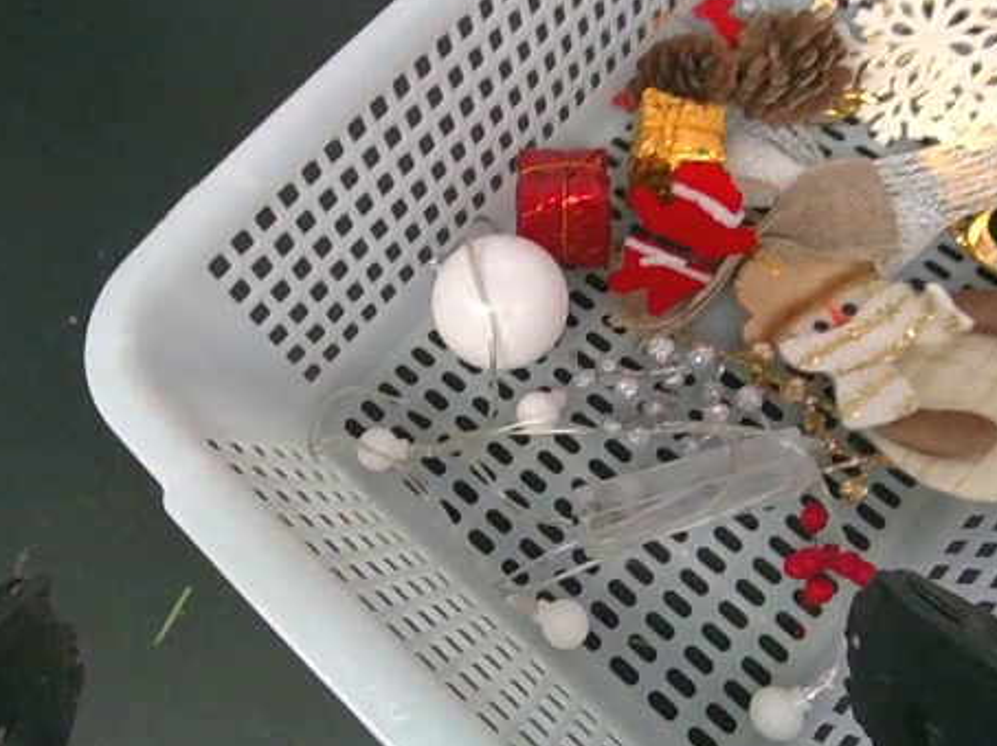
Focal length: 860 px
Question: If the image were mirrored left to right before planning, on which side, right or left, would the pine cone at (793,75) appear?
Answer: Left.

Question: If the camera image were flipped horizontally, on which side of the pine cone would the white ball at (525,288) appear, left or right?
Answer: Right.

